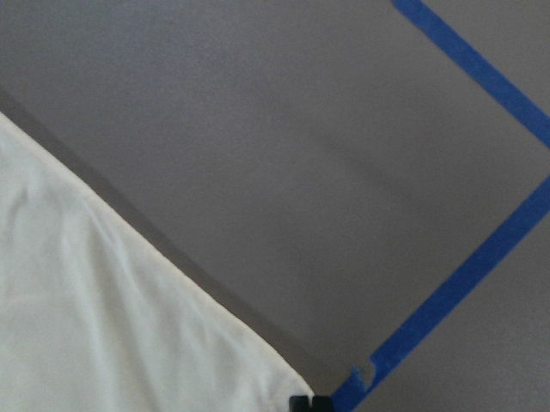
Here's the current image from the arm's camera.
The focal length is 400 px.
[request] Need depth of the point at (537, 155) from the camera. Roughly is fine.
[reply] 164 mm.
[request] How far away from the viewer does the point at (243, 21) sit? Roughly is fine.
[reply] 177 mm.
[request] Depth of the point at (538, 175) from the viewer? Roughly is fine.
[reply] 163 mm.
[request] Along the viewing direction, how far away is the point at (313, 118)? Roughly is fine.
[reply] 171 mm.
[request] Distance of the point at (344, 182) from the lens? Roughly is fine.
[reply] 168 mm.
[request] Estimate how far from the lens the point at (114, 396) is. Roughly is fine.
[reply] 164 mm.
[request] How far is the point at (419, 75) from where the picture was taken? Roughly is fine.
[reply] 170 mm.
